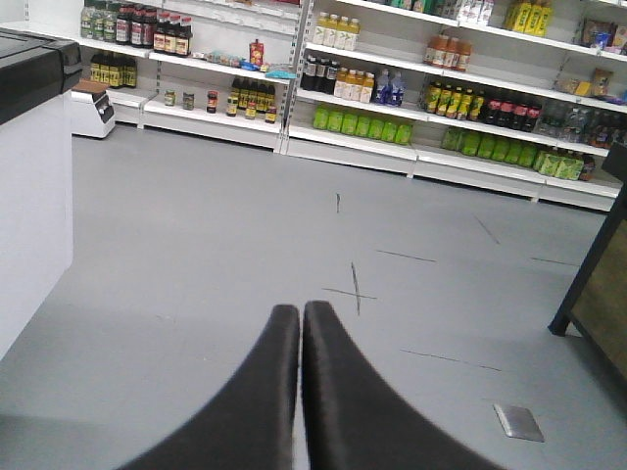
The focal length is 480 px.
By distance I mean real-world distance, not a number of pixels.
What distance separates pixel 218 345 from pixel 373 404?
4.873 feet

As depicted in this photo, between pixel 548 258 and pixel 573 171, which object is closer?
pixel 548 258

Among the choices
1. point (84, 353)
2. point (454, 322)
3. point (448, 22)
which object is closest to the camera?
point (84, 353)

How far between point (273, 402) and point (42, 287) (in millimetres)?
1058

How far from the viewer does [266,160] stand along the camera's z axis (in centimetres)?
313.5

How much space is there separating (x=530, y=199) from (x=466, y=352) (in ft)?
6.93

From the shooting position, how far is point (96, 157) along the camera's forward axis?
2649 millimetres

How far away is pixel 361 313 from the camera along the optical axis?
179.7 cm

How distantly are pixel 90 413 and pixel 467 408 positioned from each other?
1054 mm

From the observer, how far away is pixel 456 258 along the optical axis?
2355 mm

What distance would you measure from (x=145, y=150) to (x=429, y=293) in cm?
184.4

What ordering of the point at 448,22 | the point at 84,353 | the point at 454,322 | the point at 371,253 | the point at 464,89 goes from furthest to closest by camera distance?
the point at 464,89
the point at 448,22
the point at 371,253
the point at 454,322
the point at 84,353

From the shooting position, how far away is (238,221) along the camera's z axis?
89.80 inches

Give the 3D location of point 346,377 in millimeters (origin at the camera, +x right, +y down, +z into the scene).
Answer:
(9, 32, 95)

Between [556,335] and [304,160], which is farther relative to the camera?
[304,160]

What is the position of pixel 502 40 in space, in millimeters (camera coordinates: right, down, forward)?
(1405, -1215, 3393)

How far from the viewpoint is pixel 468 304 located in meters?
2.01

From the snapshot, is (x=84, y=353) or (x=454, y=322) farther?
(x=454, y=322)

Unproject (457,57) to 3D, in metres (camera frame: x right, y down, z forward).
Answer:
(1.059, -1.066, 3.287)

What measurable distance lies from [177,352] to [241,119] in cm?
216.0

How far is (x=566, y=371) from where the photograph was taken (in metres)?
1.72

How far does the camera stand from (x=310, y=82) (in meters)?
3.30

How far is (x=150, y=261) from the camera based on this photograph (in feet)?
6.03
